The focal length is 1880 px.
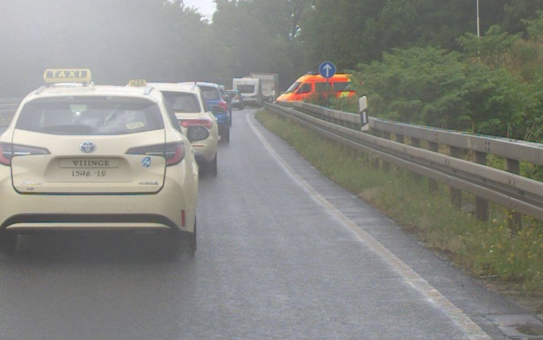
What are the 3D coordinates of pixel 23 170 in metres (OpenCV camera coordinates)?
(-1.95, 0.00, 14.73)

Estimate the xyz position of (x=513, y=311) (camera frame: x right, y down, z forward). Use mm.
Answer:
(1618, 936, 12676)

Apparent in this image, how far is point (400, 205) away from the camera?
22.2 meters

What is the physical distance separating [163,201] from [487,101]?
4059cm

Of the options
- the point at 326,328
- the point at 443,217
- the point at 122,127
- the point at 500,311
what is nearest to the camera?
the point at 326,328

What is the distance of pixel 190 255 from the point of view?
49.7 ft

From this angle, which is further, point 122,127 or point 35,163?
point 122,127

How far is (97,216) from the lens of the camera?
14.7 meters

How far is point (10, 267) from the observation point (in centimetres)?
1487

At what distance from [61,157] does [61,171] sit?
112mm

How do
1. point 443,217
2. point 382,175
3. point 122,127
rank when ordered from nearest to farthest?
point 122,127 < point 443,217 < point 382,175

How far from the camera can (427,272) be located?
48.6 ft

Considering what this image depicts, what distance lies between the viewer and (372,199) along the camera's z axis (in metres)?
24.9

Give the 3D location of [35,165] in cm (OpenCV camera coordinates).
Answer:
(-185, -3, 1472)

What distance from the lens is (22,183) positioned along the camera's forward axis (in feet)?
48.3

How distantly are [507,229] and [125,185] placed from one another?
4.85 metres

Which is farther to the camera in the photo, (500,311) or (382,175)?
(382,175)

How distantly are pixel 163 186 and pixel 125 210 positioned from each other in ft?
1.16

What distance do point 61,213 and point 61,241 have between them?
0.33 m

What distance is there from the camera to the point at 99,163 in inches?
580

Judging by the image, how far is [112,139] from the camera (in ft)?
48.5

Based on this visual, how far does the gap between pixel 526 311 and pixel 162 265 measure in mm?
3550
